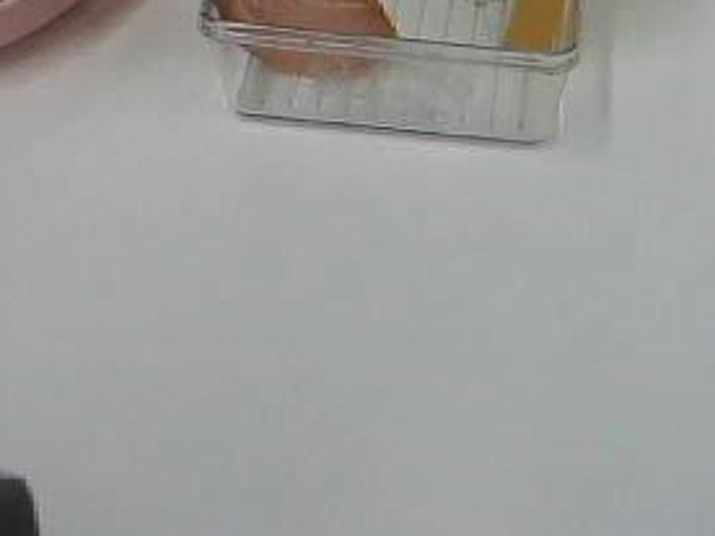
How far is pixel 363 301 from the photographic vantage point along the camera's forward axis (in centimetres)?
43.1

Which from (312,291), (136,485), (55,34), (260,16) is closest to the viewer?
(136,485)

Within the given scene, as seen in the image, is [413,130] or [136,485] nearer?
[136,485]

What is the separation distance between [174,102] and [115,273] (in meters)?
0.081

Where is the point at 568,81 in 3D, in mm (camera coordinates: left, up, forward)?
(-81, 72, 492)

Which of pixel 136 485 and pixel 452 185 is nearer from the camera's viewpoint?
pixel 136 485

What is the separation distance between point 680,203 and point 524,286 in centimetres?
6.9

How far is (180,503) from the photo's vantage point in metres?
0.389

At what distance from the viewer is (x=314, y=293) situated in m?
0.434

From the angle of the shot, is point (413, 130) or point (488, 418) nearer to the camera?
point (488, 418)

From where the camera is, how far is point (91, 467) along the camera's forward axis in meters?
0.397

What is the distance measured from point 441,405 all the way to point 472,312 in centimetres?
3.7

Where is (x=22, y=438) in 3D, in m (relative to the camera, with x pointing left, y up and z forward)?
(0.101, -0.051, 0.404)

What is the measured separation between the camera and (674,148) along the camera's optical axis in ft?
1.542

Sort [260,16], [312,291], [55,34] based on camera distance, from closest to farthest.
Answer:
[312,291], [260,16], [55,34]

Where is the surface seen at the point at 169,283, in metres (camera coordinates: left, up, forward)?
(0.062, -0.005, 0.438)

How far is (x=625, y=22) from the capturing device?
513mm

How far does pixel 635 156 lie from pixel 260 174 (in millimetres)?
137

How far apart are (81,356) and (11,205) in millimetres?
71

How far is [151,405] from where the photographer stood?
410 millimetres

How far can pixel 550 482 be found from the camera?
1.276 feet

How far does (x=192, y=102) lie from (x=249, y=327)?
10.6cm

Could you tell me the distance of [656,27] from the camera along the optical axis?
51.0 centimetres
